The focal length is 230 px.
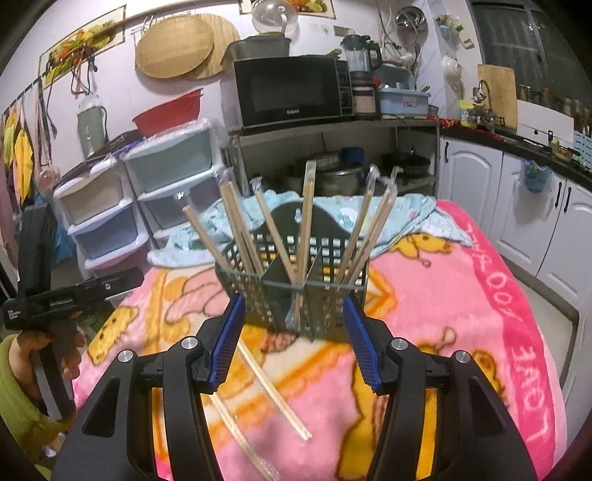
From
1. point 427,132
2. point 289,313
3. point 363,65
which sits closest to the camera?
point 289,313

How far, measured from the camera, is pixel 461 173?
1.02m

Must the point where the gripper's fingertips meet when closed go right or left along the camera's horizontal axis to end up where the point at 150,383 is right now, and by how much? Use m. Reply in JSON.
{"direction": "left", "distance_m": 0.055}

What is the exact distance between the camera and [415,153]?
1274mm

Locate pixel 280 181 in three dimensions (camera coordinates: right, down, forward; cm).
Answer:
(-6.4, -29.6, 106.4)

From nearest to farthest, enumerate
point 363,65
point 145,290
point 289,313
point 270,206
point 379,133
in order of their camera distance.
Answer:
1. point 289,313
2. point 145,290
3. point 270,206
4. point 363,65
5. point 379,133

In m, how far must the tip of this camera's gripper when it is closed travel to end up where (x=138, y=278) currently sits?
0.14

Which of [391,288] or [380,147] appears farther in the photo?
[380,147]

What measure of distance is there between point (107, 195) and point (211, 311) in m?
0.66

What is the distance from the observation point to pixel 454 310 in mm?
264

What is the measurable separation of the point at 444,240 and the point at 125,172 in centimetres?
97.0

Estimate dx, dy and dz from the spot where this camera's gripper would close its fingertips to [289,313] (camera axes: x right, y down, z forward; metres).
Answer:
(-0.006, 0.051, 0.144)

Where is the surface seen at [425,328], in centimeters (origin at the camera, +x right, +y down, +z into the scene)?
(17.6, 11.4, 25.2)

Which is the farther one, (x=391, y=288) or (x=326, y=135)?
(x=326, y=135)

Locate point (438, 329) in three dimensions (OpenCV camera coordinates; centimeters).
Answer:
(19.2, 11.4, 24.2)

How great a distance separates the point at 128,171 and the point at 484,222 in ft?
5.69

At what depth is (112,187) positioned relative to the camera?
1.977 feet

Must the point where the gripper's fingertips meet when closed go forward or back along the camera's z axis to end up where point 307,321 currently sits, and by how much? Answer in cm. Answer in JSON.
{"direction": "forward", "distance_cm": 13.2}

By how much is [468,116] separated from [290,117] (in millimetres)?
1424

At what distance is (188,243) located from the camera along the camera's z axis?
50.0 cm

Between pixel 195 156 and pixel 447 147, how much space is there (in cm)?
132.4

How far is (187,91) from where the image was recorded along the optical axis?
0.79 meters

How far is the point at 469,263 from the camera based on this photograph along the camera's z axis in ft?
1.08

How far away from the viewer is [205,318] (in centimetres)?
33.5

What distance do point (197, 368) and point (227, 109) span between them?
99.3 cm

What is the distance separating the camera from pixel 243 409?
20.4 centimetres
